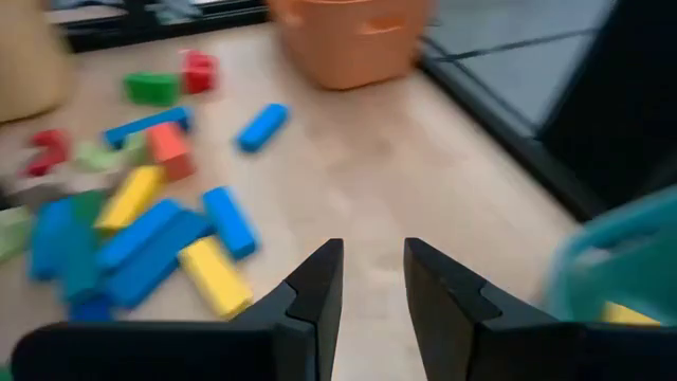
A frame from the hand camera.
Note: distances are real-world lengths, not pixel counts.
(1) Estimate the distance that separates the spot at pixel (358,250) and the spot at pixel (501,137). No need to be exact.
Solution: As the crow flies, the spot at pixel (358,250) to the spot at pixel (501,137) is 21 cm.
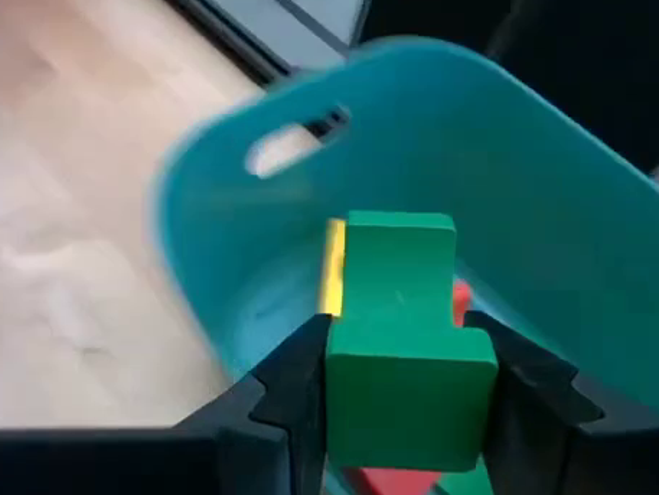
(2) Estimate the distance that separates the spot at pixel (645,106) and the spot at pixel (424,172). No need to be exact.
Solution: As the crow flies, the spot at pixel (645,106) to the spot at pixel (424,172) is 112 cm.
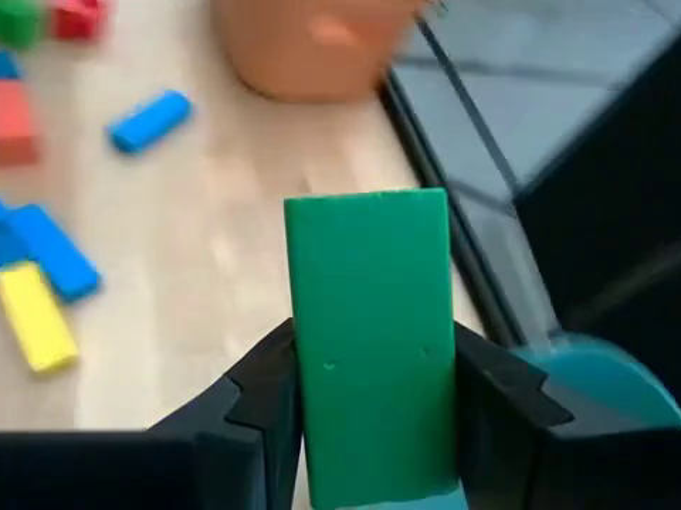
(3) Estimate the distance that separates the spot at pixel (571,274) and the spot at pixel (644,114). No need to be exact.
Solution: As the crow flies, the spot at pixel (571,274) to the spot at pixel (644,114) is 49 cm.
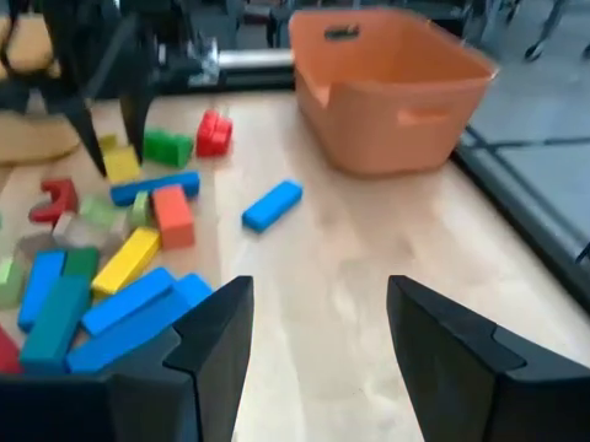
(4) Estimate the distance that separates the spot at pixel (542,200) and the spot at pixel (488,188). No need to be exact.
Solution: As the crow flies, the spot at pixel (542,200) to the spot at pixel (488,188) is 160 cm.
